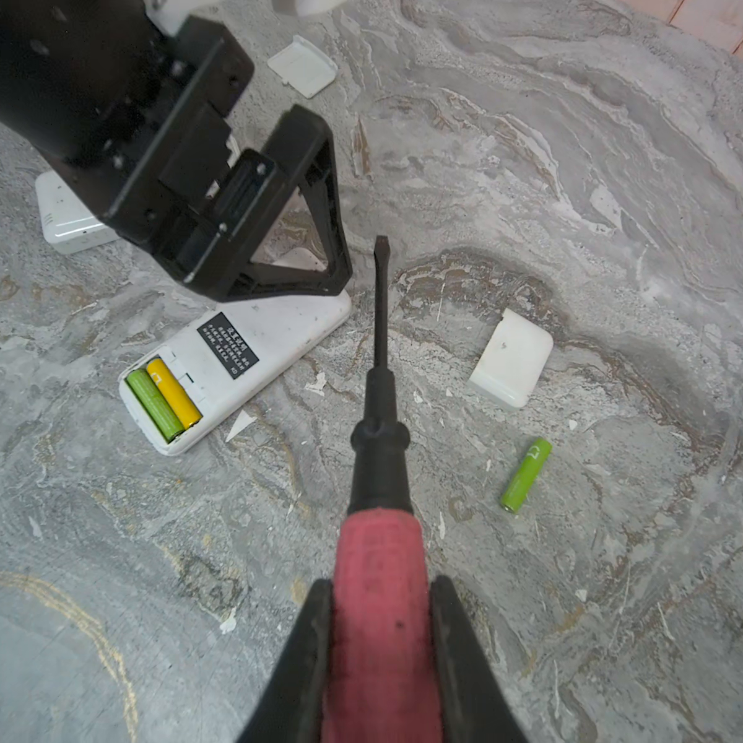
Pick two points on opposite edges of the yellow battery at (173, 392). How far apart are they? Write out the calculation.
Actual span ≈ 4.1 cm
Edge pixels: (152, 361), (194, 423)
Span in the image = √((194 − 152)² + (423 − 361)²) = 75 px
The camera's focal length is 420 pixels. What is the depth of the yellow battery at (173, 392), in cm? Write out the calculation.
Depth = focal length × actual span / span in the image = 420 × 4.1 / 75 = 23.0 cm
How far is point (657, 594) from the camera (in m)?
0.223
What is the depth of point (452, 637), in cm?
7.3
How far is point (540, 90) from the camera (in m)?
0.340
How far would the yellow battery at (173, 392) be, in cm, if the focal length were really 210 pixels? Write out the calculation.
Depth = focal length × actual span / span in the image = 210 × 4.1 / 75 = 11.5 cm
